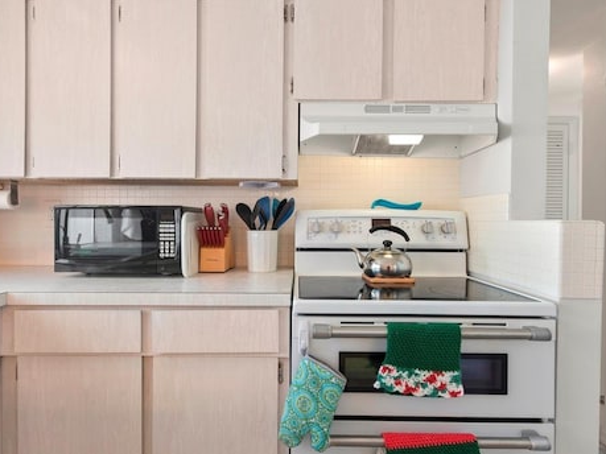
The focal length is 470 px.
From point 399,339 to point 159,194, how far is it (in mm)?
1399

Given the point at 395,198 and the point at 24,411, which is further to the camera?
the point at 395,198

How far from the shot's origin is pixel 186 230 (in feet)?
6.20

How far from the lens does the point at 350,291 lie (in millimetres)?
1697

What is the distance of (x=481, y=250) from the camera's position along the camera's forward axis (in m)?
2.04

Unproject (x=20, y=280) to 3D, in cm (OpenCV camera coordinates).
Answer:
(-110, 21, 181)

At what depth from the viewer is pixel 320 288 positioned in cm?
173

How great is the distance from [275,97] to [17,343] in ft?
4.29

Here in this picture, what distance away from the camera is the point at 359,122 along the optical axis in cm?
178

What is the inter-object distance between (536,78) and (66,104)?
1898 mm

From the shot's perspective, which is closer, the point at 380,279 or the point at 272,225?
the point at 380,279

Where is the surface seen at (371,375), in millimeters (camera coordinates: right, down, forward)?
(217, 470, 1493)

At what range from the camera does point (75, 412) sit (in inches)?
62.9

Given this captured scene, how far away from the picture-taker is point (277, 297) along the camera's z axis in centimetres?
157

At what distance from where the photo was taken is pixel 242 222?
7.50ft

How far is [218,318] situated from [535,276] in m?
1.09

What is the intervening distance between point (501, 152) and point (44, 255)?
7.11 feet

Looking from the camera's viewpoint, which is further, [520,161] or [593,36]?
[593,36]

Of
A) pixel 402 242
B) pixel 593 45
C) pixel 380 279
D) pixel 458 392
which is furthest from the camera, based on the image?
pixel 593 45

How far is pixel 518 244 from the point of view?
1.73m

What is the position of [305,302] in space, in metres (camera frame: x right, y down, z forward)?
(0.01, 0.24, 1.49)

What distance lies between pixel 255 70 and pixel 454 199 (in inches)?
44.9

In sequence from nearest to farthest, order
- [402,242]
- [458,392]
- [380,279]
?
[458,392] < [380,279] < [402,242]
